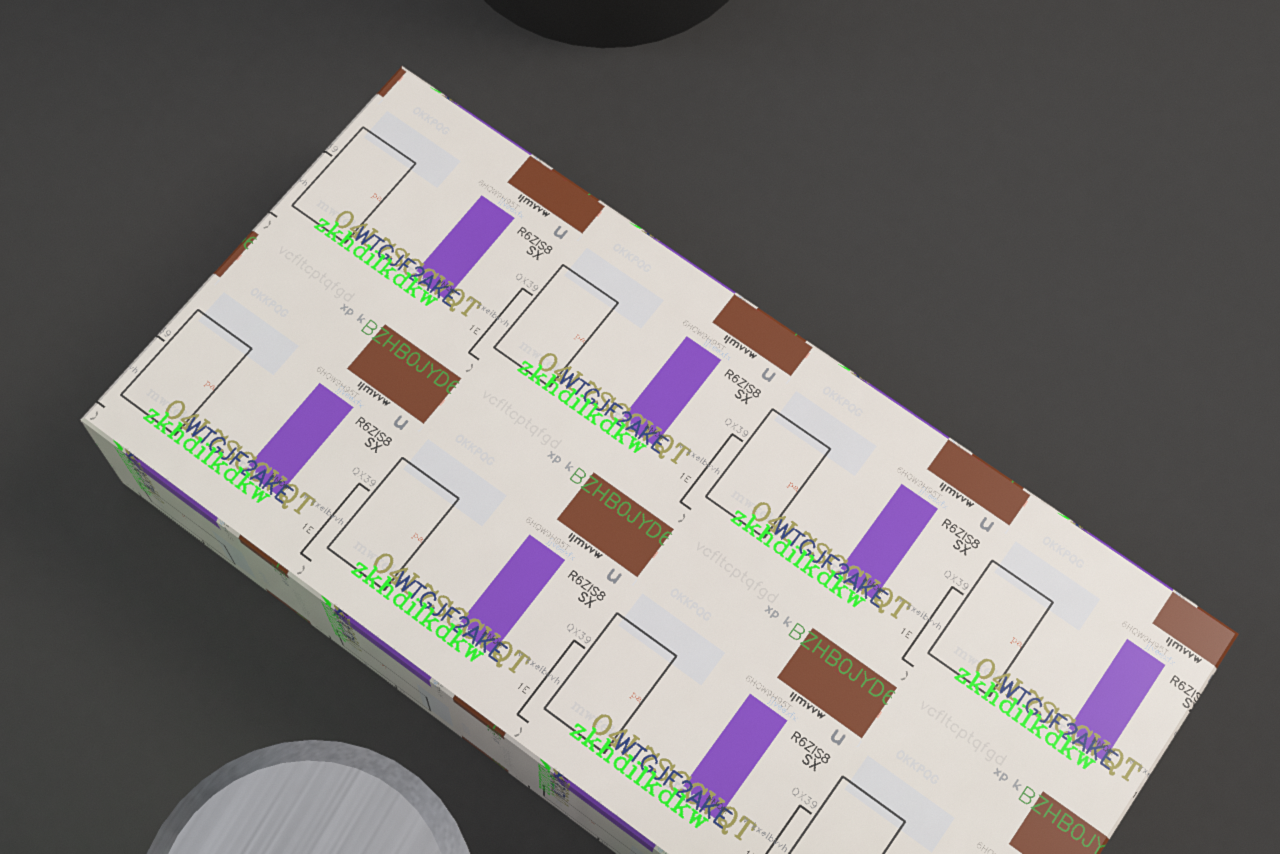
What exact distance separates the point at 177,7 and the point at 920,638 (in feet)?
0.842

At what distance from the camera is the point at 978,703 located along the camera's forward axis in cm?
39.6

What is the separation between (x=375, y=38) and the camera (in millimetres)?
496

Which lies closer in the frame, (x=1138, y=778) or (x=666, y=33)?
(x=1138, y=778)

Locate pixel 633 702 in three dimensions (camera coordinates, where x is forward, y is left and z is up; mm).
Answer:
(393, 1, -57)

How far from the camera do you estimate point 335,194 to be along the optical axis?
430 millimetres

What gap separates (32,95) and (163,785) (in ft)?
0.600

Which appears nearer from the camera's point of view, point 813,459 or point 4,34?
point 813,459

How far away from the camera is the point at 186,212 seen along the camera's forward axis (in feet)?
1.562

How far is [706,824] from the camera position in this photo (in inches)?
15.15

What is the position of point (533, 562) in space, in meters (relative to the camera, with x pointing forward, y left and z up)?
(0.402, 0.023, -0.029)

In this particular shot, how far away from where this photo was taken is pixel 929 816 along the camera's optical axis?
1.271 ft

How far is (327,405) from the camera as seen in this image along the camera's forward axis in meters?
0.413

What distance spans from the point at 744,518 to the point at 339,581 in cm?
8.7

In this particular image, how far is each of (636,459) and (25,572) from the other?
0.149 m

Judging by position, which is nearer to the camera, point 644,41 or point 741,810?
point 741,810

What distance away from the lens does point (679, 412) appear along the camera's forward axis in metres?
0.416
